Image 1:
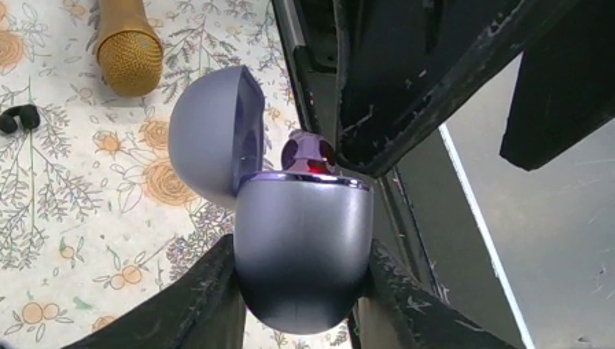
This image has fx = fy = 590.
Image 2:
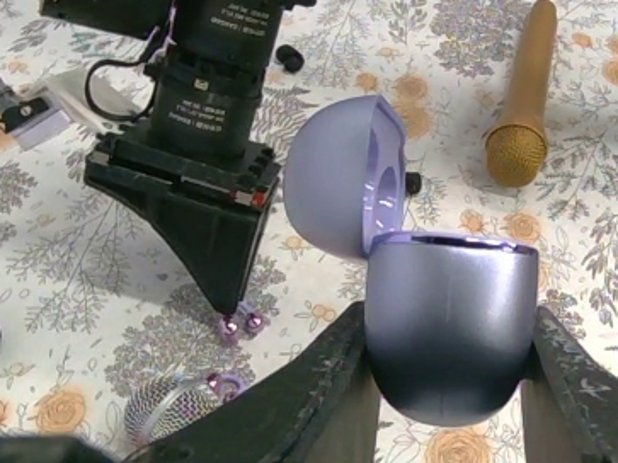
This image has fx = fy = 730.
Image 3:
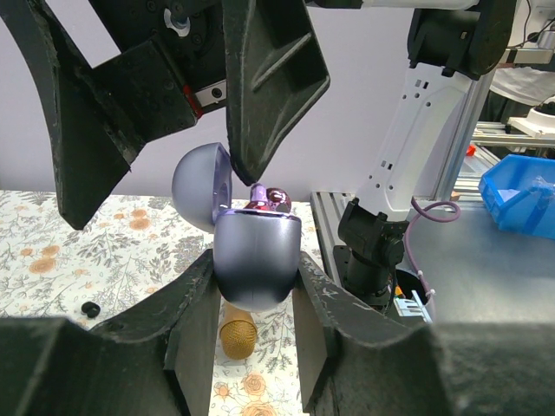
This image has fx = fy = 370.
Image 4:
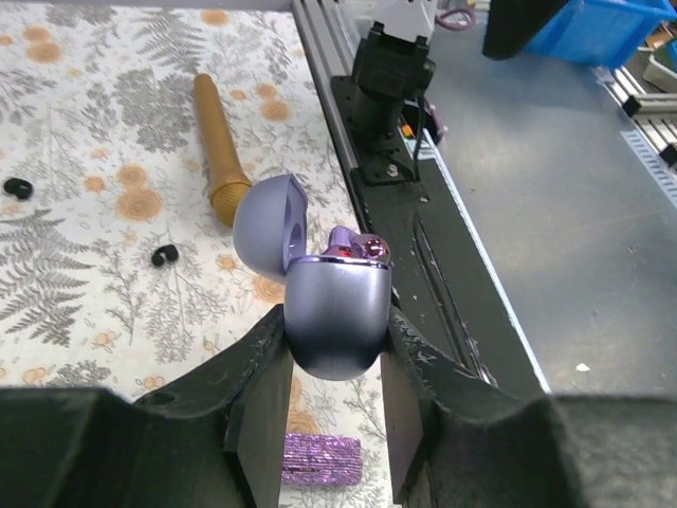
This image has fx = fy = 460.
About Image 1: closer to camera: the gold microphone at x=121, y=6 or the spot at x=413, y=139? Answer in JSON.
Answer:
{"estimate": "spot at x=413, y=139"}
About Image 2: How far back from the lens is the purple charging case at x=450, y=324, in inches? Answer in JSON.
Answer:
{"estimate_in": 4.1}
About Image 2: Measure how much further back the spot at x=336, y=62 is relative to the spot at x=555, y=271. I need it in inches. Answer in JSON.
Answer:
{"estimate_in": 5.7}
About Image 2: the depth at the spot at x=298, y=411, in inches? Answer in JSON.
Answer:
{"estimate_in": 3.6}
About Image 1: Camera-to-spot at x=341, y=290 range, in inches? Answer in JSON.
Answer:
{"estimate_in": 4.3}
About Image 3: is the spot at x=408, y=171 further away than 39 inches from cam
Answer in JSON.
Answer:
{"estimate": false}
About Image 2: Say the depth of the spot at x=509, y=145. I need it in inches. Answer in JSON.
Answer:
{"estimate_in": 21.1}
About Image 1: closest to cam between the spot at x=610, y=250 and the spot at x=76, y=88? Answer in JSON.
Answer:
{"estimate": "spot at x=76, y=88"}
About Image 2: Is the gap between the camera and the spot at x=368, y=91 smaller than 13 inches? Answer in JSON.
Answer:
{"estimate": false}
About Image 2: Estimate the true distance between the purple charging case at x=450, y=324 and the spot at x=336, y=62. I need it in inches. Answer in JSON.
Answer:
{"estimate_in": 22.8}
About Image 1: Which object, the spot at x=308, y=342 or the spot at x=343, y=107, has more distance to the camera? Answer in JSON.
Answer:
{"estimate": "spot at x=308, y=342"}
